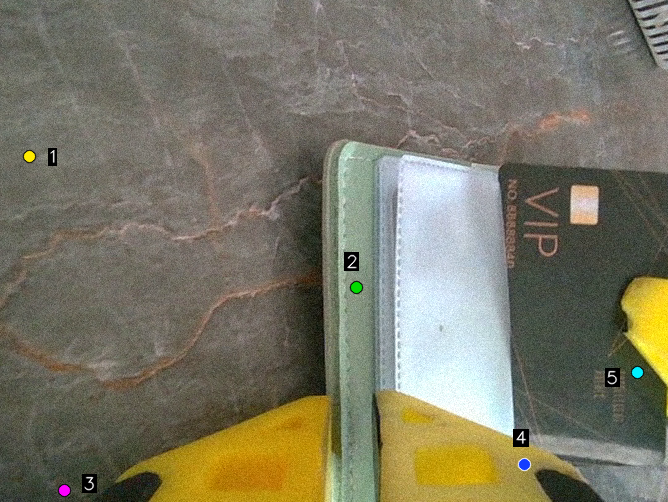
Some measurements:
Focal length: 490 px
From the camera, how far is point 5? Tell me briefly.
Point 5 sits 13.5 centimeters from the camera.
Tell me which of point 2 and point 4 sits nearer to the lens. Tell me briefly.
Between point 2 and point 4, the one that comes first in depth is point 4.
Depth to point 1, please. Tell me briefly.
Measured from the camera, point 1 is 6.9 centimeters away.
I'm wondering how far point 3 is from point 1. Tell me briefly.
A straight line from point 1 to point 3 would be 4.8 centimeters long.
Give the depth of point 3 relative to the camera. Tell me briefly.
From where the picture was taken, point 3 is about 7.1 centimeters away.
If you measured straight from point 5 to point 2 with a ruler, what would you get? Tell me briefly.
Point 2 lies at a distance from point 5 of about 9.4 centimeters.
